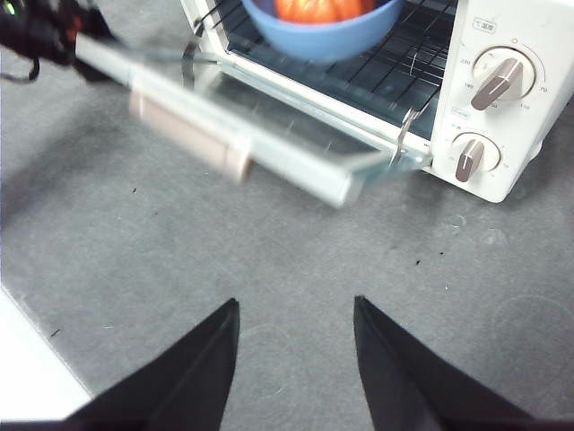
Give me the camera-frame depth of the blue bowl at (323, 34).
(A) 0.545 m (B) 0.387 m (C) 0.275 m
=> C
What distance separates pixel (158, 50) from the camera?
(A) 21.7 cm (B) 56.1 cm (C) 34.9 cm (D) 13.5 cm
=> B
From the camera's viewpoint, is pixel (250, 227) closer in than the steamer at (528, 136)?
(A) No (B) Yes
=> A
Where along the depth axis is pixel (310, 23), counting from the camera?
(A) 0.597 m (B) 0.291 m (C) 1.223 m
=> B
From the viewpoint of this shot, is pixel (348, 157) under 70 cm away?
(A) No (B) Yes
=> B
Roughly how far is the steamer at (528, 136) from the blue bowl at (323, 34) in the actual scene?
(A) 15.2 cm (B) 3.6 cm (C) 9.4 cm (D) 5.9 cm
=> A
